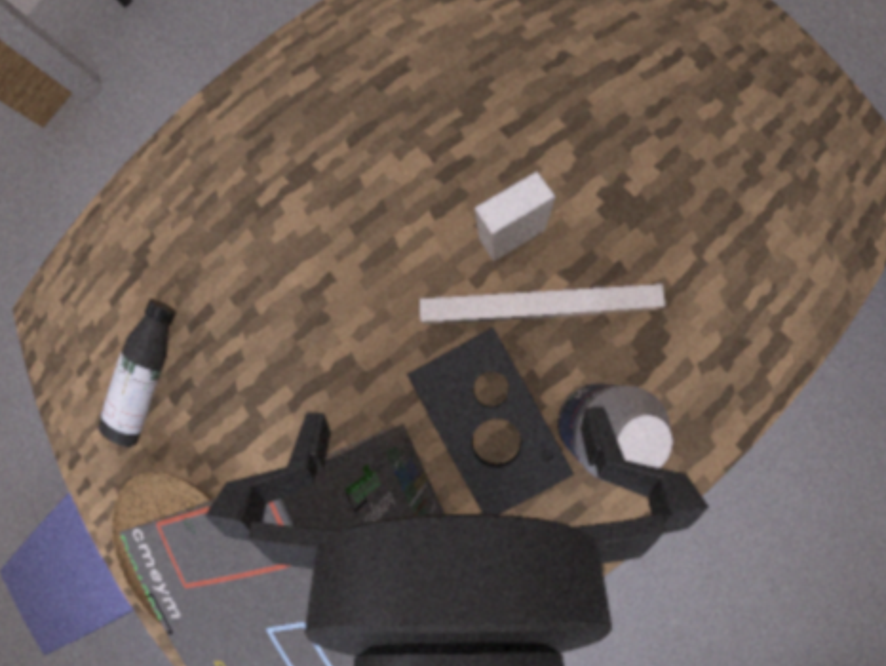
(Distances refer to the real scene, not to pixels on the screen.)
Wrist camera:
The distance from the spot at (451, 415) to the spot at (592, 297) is 5.2 inches.
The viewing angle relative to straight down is 9°.
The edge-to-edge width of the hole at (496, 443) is 1.4 inches.
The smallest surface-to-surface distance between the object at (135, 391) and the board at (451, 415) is 8.8 inches.
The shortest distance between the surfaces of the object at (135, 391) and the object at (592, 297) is 9.1 inches.
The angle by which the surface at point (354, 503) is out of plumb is 0°.
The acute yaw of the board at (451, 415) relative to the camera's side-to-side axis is 62°.
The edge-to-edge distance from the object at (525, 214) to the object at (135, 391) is 11.0 inches.
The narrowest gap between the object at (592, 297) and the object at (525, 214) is 1.2 inches.
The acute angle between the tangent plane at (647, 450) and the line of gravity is 90°.
